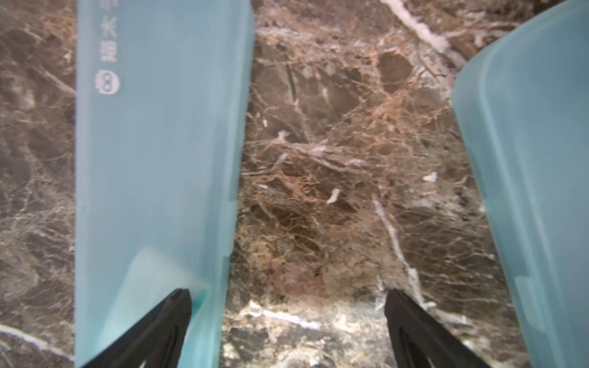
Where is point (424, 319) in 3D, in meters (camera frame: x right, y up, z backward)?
(0.050, -0.047, -0.075)

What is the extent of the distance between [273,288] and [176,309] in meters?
0.049

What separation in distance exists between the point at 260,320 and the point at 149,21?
15.1cm

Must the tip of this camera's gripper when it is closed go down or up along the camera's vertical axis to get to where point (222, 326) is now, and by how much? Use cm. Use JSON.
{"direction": "down", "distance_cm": 2.8}

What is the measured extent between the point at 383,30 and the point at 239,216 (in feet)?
0.362

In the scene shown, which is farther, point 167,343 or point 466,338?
point 466,338

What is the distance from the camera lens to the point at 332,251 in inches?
4.34

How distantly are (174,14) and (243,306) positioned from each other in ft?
0.469

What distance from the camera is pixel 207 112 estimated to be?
101mm

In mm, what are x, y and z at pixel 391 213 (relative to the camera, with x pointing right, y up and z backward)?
(53, -15, -106)

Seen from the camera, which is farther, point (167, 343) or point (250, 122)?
point (250, 122)

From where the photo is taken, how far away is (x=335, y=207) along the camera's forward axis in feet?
0.352

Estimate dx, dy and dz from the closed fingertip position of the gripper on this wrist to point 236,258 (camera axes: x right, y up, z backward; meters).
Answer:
(-0.029, 0.011, -0.019)

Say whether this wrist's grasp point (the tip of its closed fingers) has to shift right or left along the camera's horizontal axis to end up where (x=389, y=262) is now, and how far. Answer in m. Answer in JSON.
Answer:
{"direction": "right", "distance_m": 0.054}

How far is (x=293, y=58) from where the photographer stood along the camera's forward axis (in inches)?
3.95

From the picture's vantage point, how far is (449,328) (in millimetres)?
111

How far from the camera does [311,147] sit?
105mm

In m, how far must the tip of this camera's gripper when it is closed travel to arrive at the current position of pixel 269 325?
0.036

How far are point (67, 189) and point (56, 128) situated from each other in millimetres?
32

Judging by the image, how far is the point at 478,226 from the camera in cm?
10.4

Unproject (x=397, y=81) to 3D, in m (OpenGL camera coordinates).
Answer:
(0.052, 0.045, -0.098)

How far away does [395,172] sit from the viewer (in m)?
0.103

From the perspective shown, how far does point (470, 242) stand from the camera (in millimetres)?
105

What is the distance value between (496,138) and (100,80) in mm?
181
